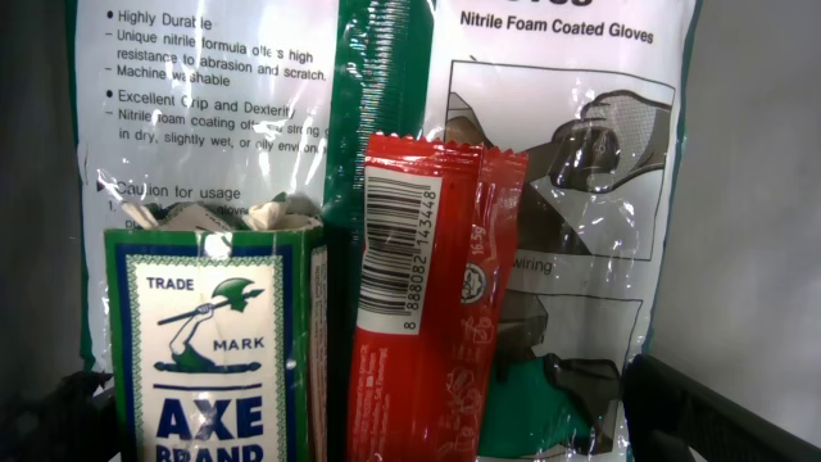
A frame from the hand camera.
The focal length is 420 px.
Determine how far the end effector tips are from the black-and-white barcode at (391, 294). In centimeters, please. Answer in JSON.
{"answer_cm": 2.5}
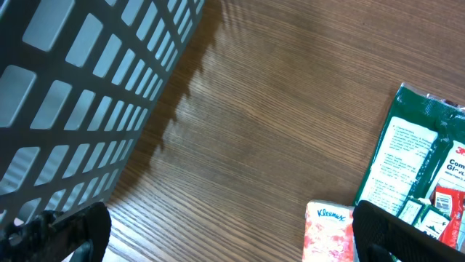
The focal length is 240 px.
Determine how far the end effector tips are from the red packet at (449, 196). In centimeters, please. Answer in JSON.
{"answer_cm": 30.5}
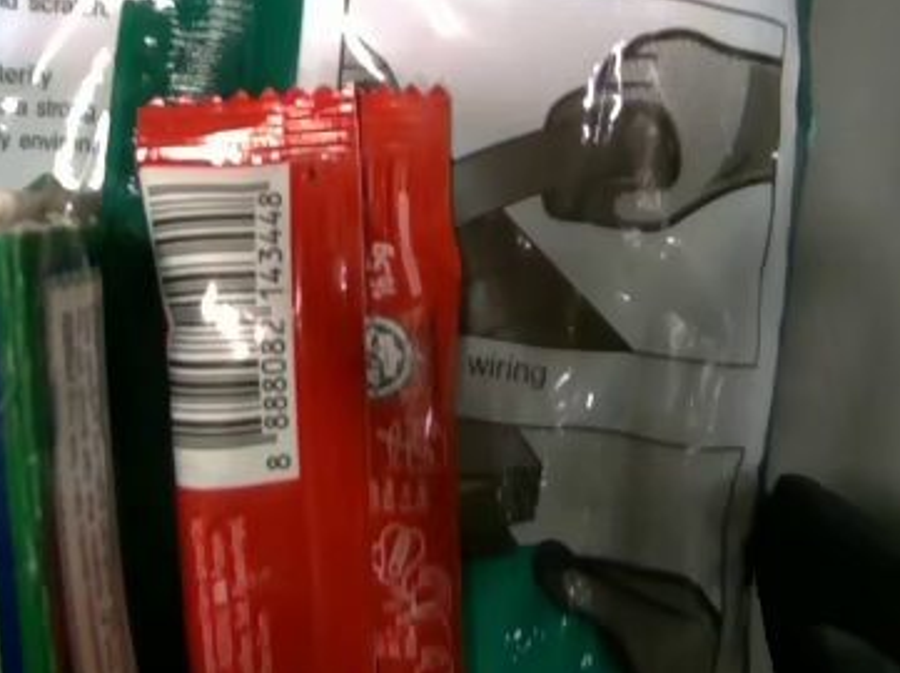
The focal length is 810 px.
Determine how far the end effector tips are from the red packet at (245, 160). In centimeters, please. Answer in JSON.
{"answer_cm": 4.6}
